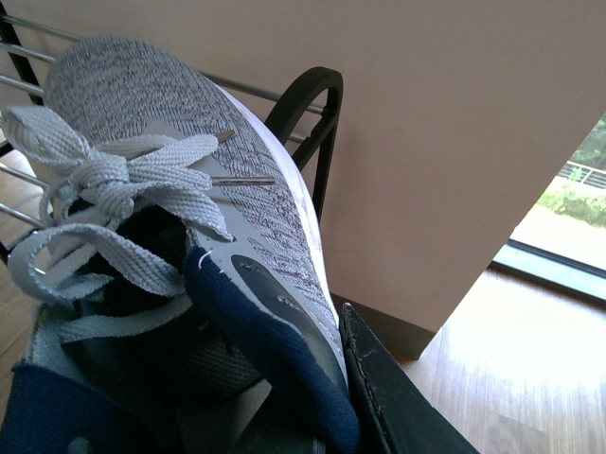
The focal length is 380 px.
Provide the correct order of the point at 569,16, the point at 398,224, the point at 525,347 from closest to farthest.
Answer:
the point at 569,16
the point at 398,224
the point at 525,347

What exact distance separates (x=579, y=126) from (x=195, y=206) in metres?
0.43

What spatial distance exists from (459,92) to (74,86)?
360 millimetres

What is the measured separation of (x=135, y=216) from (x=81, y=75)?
92mm

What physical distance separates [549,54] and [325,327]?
386 mm

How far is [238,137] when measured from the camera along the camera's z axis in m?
0.13

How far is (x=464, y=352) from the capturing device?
779mm

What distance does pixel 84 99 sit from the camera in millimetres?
141

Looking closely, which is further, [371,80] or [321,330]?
[371,80]

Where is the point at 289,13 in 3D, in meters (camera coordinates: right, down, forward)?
(-0.015, -0.230, 0.395)

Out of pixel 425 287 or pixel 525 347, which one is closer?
pixel 425 287

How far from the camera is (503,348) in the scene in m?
0.80

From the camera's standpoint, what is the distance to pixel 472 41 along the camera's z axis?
1.160 feet

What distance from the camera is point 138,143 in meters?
0.11

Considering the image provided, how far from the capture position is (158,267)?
0.08 meters

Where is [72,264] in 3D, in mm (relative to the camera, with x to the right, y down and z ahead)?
(-53, 8, 86)

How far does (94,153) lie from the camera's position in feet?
0.31
